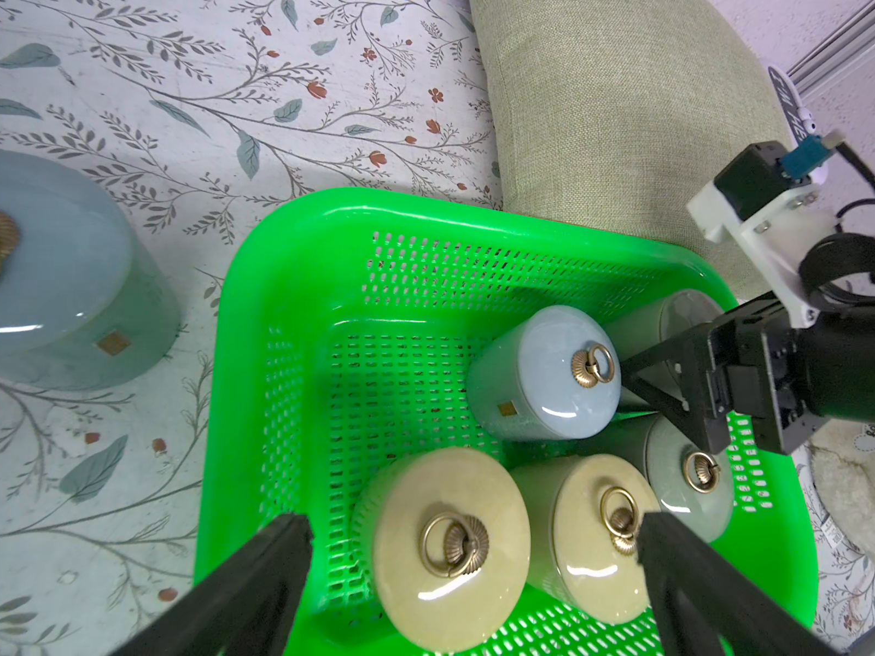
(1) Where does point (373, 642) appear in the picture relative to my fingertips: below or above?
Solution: below
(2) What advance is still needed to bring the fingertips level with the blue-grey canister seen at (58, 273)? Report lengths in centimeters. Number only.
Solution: 7.1
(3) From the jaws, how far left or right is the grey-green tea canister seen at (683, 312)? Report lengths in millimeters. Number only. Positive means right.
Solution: +137
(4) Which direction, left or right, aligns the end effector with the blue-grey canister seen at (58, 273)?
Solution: left
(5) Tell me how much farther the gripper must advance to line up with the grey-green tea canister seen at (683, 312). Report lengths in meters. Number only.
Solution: 0.167
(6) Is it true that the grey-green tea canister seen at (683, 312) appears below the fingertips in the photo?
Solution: no
